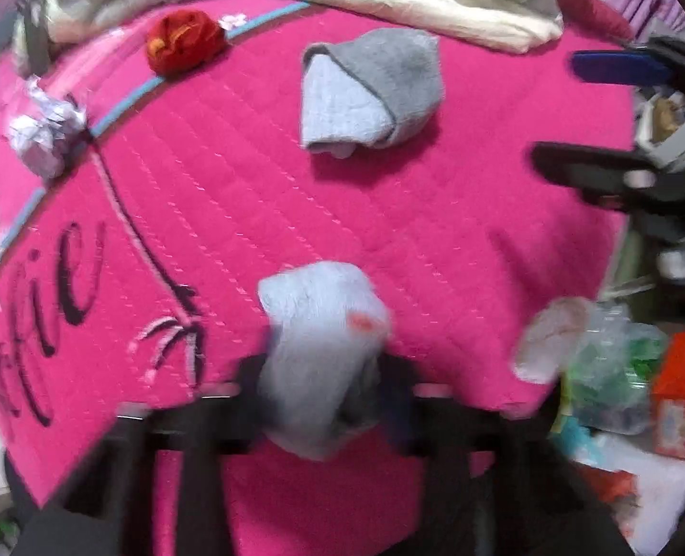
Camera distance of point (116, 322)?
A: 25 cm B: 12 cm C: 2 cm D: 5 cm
B
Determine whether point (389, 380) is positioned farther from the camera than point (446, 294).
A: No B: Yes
A
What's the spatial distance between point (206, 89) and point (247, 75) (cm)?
3 cm
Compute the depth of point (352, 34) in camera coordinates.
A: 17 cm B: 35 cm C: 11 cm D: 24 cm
A
